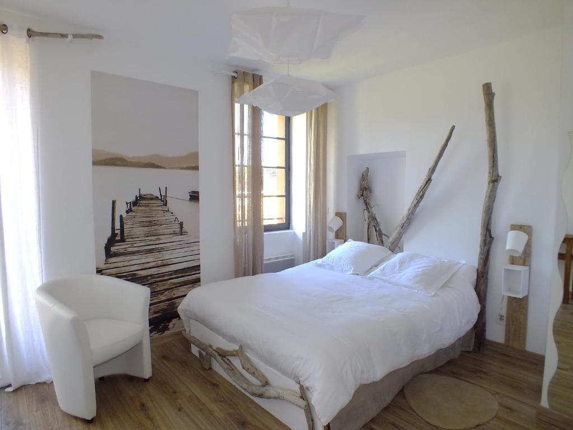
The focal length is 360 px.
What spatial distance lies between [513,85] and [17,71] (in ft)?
12.5

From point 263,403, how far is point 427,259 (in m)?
1.87

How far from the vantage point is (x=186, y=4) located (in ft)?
7.91

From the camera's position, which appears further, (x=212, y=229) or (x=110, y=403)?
(x=212, y=229)

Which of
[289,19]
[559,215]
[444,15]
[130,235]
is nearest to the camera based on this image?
[289,19]

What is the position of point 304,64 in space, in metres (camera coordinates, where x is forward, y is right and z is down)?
(3.50, 0.17, -1.48)

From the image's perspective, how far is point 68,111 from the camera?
2.76m

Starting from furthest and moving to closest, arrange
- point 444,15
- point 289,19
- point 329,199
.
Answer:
point 329,199
point 444,15
point 289,19

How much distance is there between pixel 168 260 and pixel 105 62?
177cm

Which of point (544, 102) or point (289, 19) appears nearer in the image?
point (289, 19)

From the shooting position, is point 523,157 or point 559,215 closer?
point 559,215

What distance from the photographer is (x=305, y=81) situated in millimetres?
2438

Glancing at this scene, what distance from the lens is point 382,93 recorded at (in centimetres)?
393

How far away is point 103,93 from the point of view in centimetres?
291

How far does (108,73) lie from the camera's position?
2.93 meters

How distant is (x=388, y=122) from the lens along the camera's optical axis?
389 cm

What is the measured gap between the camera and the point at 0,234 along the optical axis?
2.42m

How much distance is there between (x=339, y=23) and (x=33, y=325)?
2877 millimetres

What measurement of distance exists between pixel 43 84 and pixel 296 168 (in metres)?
2.75

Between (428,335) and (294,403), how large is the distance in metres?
1.04

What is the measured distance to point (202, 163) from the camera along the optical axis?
3535mm

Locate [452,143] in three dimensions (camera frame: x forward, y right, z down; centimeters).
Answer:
(339, 158, -68)

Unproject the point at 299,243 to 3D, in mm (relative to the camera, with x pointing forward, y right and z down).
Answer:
(4562, 161, 369)
